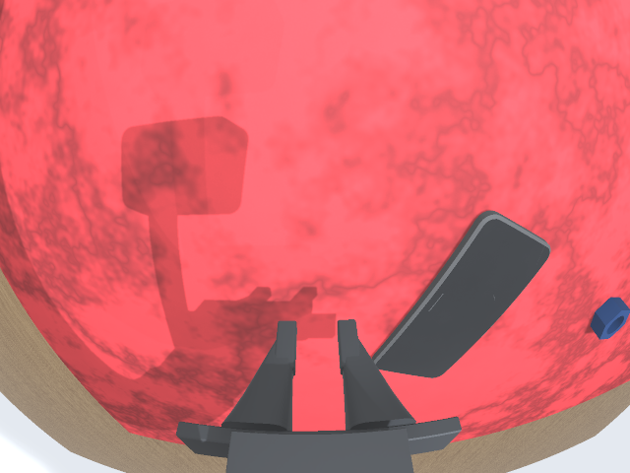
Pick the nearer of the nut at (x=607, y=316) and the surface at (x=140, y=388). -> nut at (x=607, y=316)
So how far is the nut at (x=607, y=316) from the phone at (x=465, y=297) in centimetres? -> 18.3
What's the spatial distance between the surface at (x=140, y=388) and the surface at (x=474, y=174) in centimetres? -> 35.5
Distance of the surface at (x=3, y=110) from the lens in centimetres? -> 11.9
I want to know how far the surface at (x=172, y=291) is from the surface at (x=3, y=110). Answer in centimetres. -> 17.8
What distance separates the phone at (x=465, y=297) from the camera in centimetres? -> 18.0
